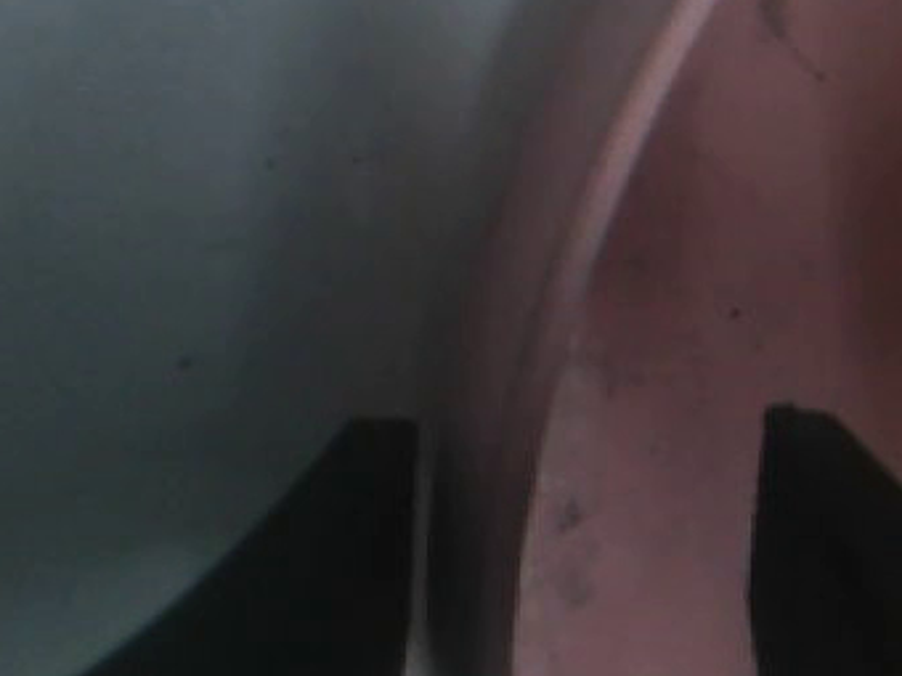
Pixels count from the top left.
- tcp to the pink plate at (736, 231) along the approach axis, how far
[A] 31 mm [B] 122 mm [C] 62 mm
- A
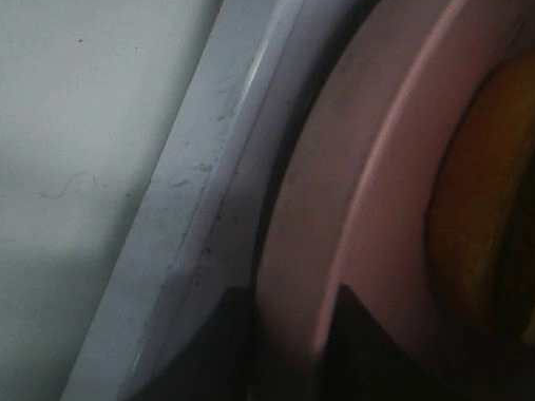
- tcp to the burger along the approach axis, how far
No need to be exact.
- 31 mm
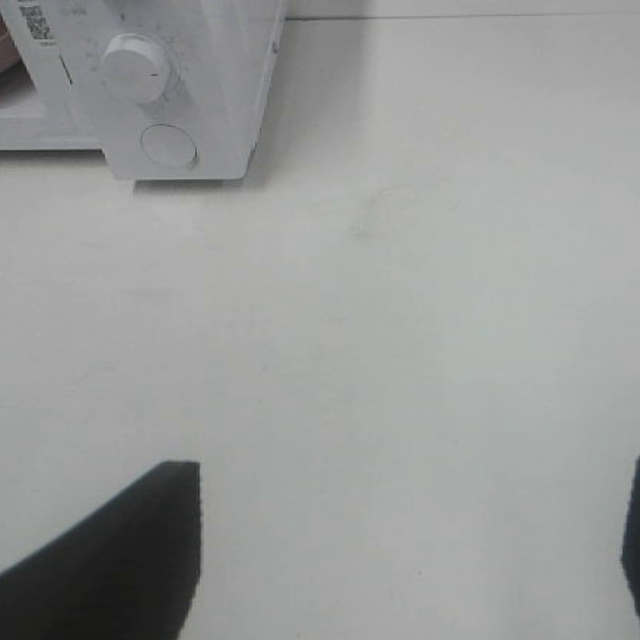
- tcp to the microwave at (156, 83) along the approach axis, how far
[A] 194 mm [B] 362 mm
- B
